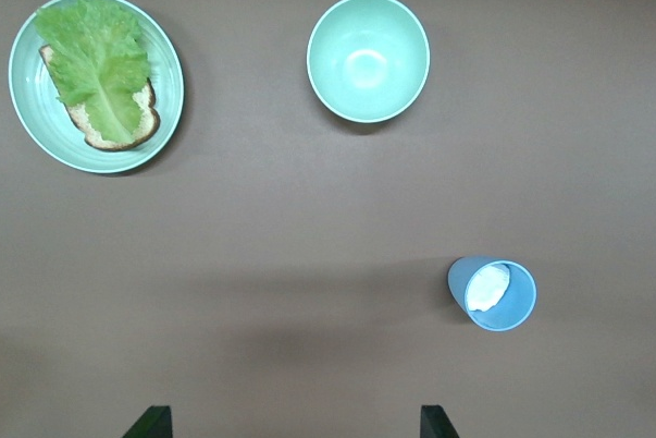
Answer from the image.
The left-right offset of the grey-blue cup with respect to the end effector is 22.9 centimeters right.
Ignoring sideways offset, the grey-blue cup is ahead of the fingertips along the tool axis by 32.2 centimeters.
